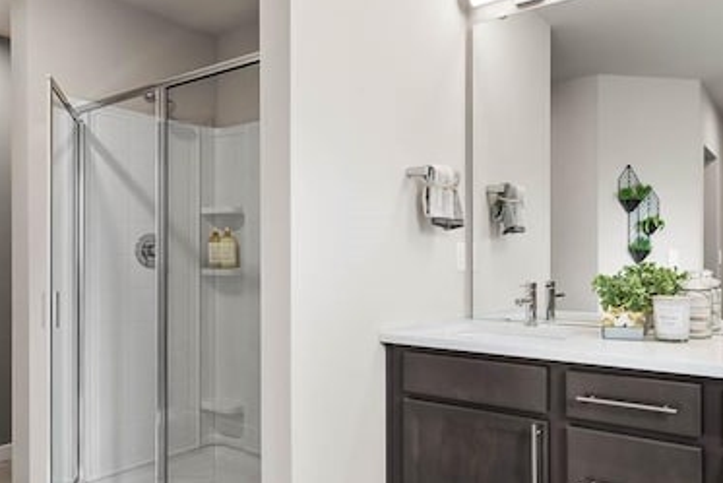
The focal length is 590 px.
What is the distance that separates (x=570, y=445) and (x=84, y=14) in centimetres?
300

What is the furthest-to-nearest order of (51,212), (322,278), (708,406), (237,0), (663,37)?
(237,0) > (51,212) > (663,37) > (322,278) > (708,406)

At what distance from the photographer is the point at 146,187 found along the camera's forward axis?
111 inches

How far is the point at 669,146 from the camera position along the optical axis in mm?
2244

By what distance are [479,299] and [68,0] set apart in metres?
2.46

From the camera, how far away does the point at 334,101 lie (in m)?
1.91

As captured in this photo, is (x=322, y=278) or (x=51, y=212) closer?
(x=322, y=278)

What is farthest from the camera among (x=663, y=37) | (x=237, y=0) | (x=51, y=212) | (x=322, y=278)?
(x=237, y=0)

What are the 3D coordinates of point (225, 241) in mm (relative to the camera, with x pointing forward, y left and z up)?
(2600, 577, -4)

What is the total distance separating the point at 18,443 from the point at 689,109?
326cm

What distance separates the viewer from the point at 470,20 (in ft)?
8.59

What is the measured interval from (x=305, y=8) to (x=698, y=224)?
62.5 inches

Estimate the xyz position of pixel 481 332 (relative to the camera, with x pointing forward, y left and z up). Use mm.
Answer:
(2192, -455, -344)

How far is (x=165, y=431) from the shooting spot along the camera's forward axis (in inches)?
104

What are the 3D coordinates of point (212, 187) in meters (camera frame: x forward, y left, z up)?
(2.66, 0.65, 0.23)

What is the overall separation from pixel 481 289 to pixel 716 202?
97 cm

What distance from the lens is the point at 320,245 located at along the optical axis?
1852mm

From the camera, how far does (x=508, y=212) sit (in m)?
2.52

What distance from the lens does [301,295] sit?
1.77 m

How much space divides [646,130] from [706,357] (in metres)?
1.08

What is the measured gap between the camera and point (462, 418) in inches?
74.6

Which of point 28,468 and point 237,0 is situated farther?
point 237,0
